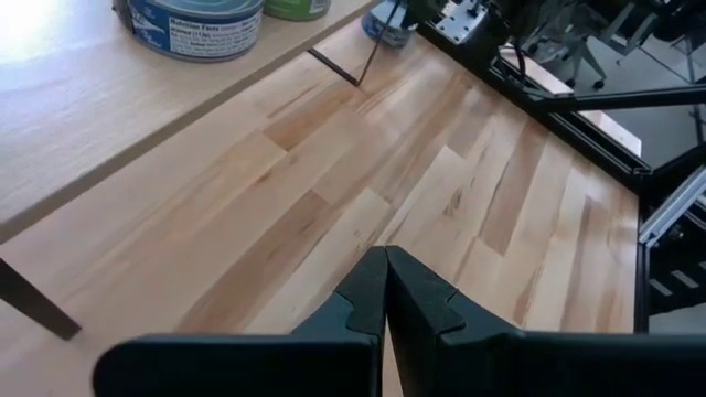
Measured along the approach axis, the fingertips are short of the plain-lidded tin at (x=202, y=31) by 4.8 in.
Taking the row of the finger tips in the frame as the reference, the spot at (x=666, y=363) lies below it.
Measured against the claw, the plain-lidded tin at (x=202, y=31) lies left.
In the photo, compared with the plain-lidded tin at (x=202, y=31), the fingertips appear lower.
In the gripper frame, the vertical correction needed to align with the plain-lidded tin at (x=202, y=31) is 3.0 in up.
